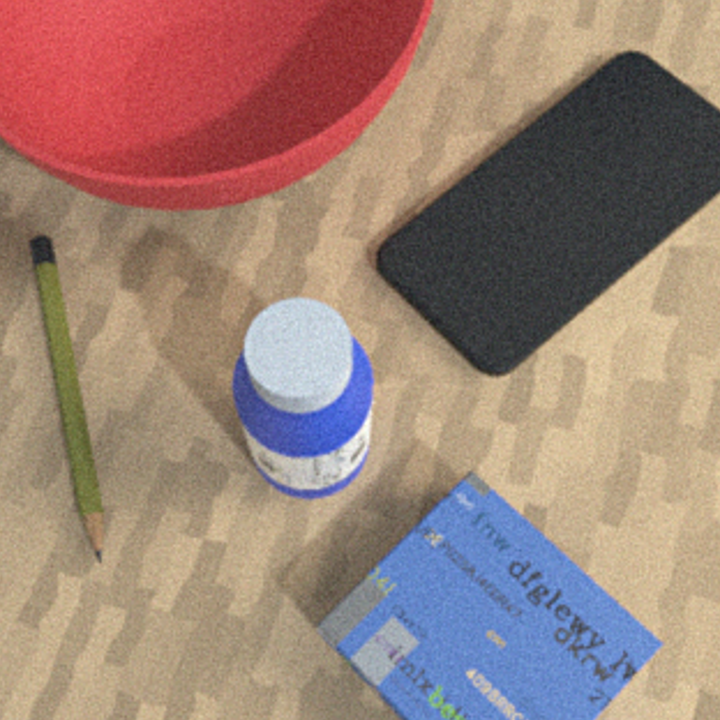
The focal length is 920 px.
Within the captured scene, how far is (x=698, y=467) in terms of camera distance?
33.8 centimetres

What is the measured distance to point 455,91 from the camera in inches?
15.68

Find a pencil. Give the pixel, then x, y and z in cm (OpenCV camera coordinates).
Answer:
(68,391), at (-11.0, 1.2, 33.6)

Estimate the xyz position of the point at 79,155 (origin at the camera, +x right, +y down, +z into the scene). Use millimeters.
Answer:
(-112, -82, 362)

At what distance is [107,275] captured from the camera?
364 mm

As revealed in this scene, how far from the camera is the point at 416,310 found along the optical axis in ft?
1.17

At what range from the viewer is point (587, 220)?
366mm

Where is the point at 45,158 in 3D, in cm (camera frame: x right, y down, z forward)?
(-10.6, -6.8, 30.2)

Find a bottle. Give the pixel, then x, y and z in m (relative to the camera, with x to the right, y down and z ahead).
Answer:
(303, 398), at (-0.016, 0.010, 0.250)

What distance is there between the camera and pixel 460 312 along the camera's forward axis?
1.150 ft

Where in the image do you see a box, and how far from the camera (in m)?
(488, 642), 0.289 m

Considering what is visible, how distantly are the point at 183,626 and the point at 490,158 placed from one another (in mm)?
216

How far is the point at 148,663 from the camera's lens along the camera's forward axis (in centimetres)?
30.8

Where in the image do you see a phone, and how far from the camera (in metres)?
[564,211], 0.367 metres

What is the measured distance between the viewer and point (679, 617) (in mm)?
318
